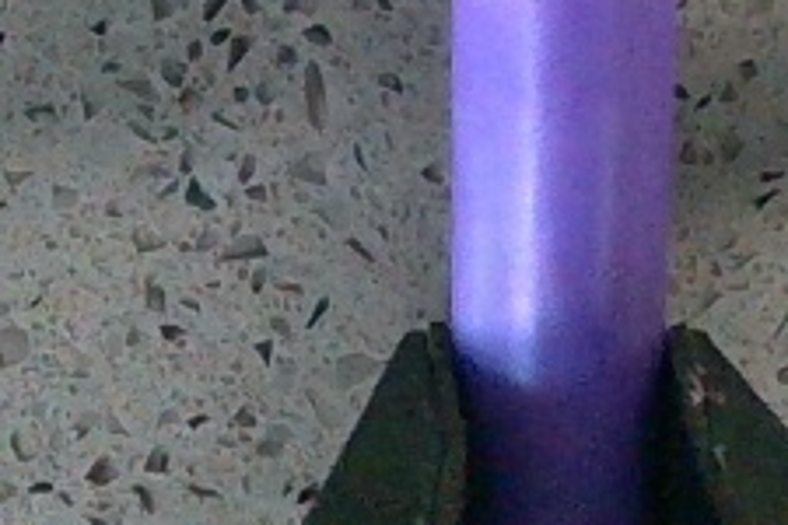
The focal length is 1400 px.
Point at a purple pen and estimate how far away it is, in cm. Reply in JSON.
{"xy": [569, 22], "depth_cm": 8.9}
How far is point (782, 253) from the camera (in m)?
0.112
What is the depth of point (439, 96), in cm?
11.0
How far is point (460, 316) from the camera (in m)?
0.095
